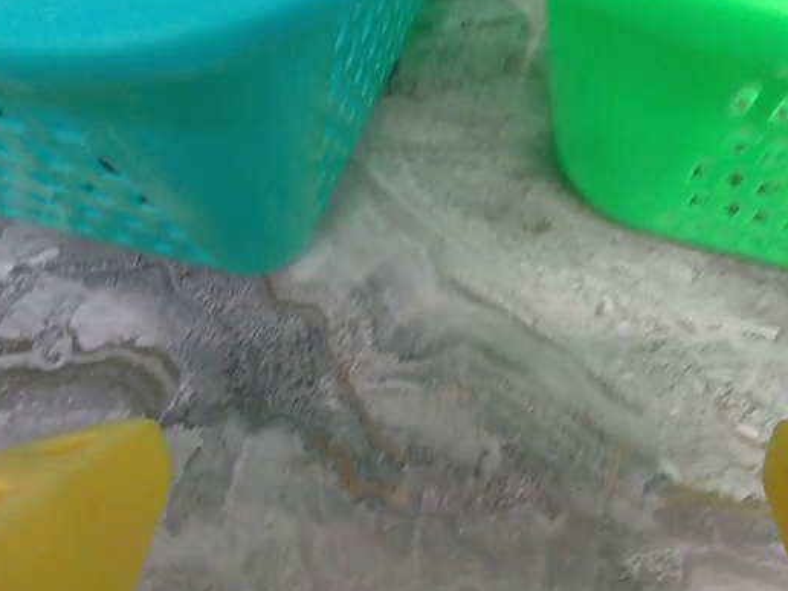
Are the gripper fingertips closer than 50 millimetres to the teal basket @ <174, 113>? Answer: Nope
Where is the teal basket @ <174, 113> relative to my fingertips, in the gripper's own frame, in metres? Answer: Left: 0.041 metres, up: 0.050 metres, forward: 0.013 metres
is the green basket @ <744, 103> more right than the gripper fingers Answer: Yep
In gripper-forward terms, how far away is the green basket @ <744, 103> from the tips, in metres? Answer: Approximately 0.040 metres
